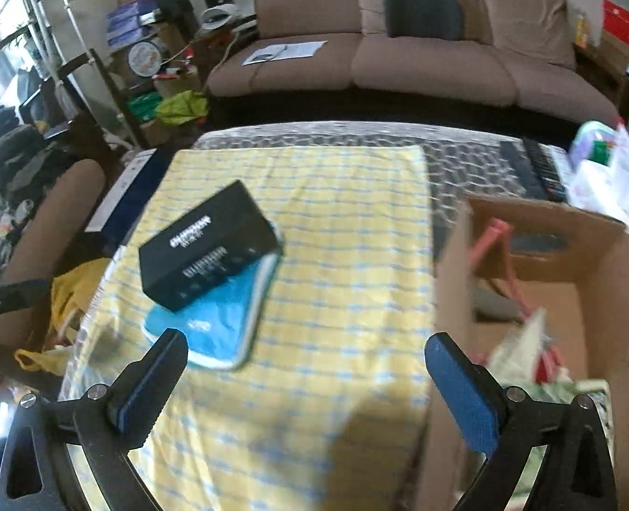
the spot at pixel [537, 214] depth from viewpoint (inches) ... 9.2
the spot at pixel [411, 112] depth from viewpoint (inches) ... 36.5
the spot at pixel [110, 365] depth from viewpoint (inches) ... 11.7
the spot at pixel [401, 398] depth from viewpoint (inches) ... 10.8
the spot at pixel [360, 265] depth from viewpoint (inches) ... 14.9
the spot at pixel [403, 235] depth from viewpoint (inches) ... 15.6
